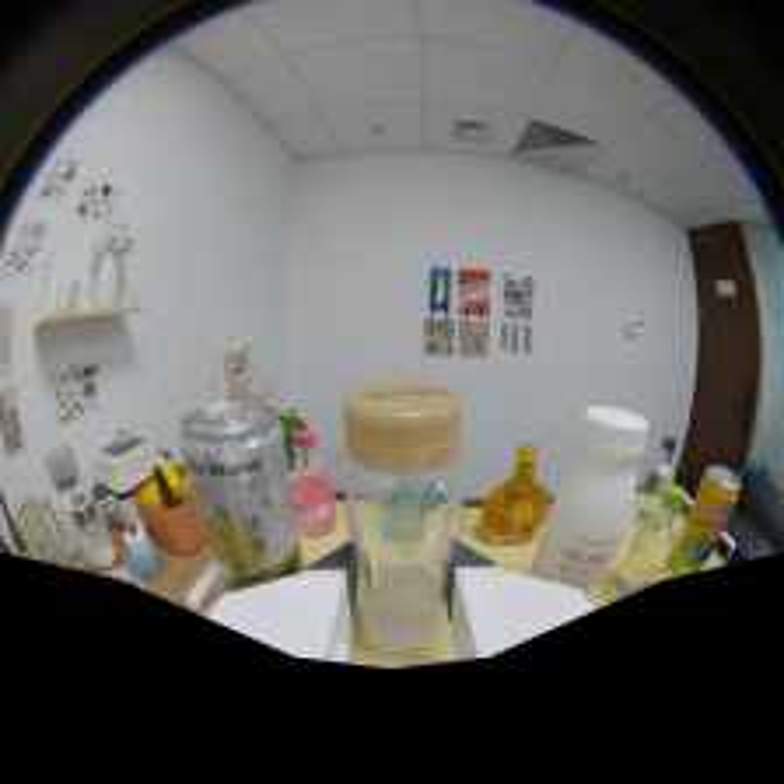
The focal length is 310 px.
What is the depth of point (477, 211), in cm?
169.1
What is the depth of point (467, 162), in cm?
160.9
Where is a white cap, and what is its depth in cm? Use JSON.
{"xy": [617, 435], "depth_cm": 11.2}
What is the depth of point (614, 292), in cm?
168.6
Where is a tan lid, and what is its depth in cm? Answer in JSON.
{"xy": [397, 425], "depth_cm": 7.5}
